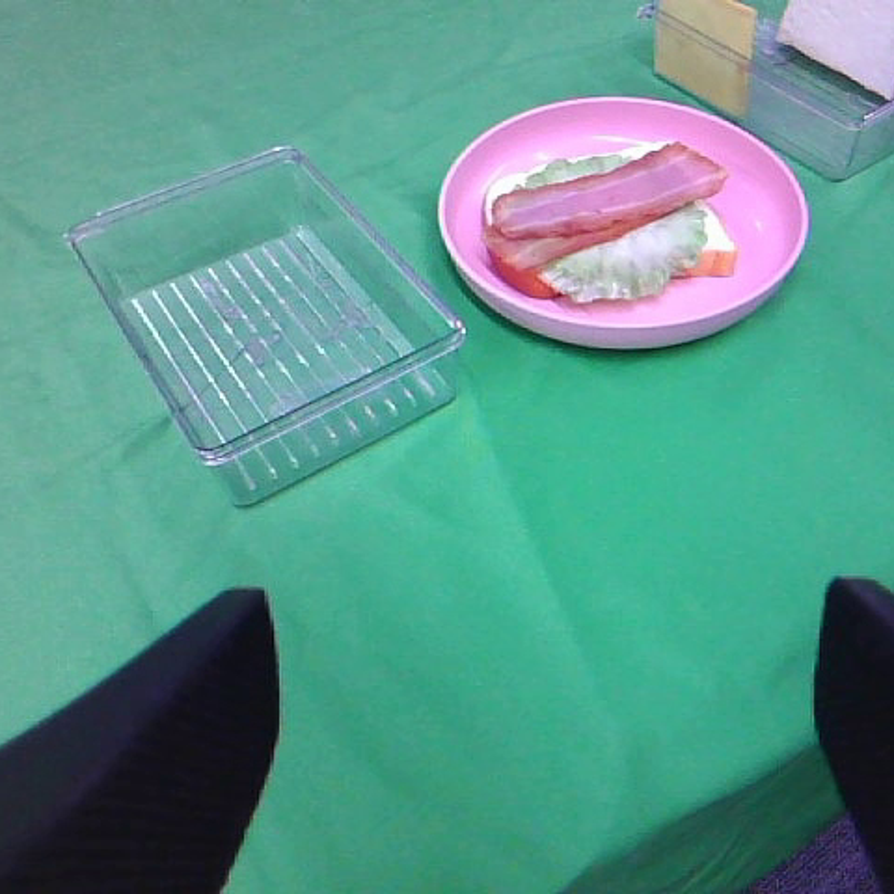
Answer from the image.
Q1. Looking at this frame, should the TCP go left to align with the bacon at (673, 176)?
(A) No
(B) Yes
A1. A

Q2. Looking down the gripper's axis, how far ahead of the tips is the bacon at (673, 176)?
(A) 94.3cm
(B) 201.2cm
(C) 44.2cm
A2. C

